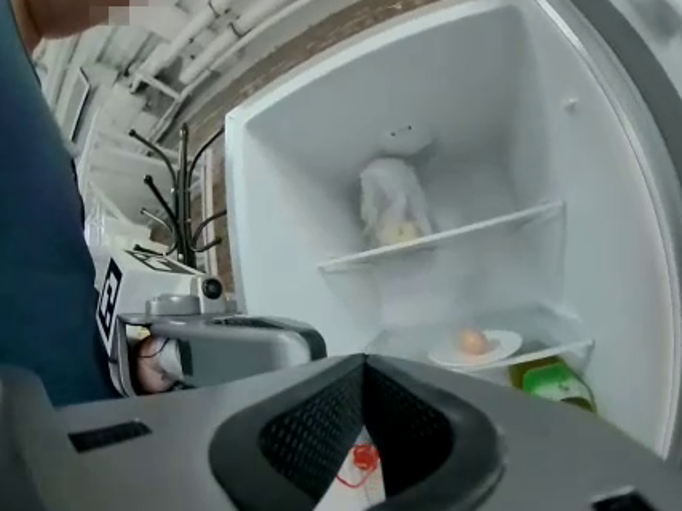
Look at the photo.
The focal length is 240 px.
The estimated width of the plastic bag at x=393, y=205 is 0.131 metres.
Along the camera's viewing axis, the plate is 0.360 metres out.
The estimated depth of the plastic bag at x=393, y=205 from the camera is 0.477 metres.
